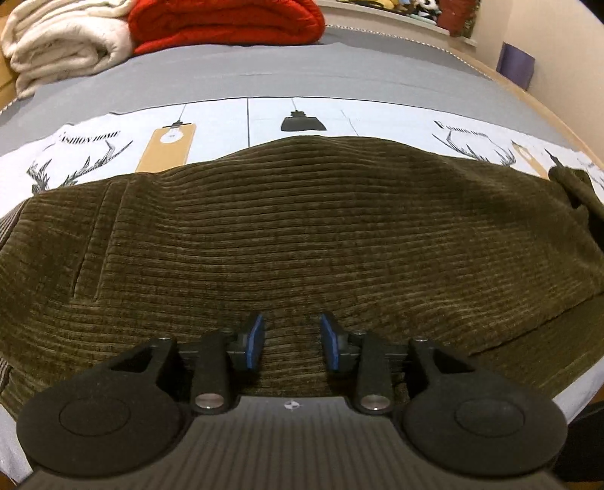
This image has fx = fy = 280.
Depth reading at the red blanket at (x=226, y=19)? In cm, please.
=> Roughly 56.9 cm from the viewpoint.
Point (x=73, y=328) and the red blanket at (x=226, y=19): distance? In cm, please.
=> It's about 83.6 cm.
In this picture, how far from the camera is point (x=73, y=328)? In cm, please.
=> Roughly 12.1 cm from the viewpoint.
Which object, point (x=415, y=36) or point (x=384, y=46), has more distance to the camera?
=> Point (x=415, y=36) lies farther out.
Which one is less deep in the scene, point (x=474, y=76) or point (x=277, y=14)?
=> Looks like point (x=277, y=14).
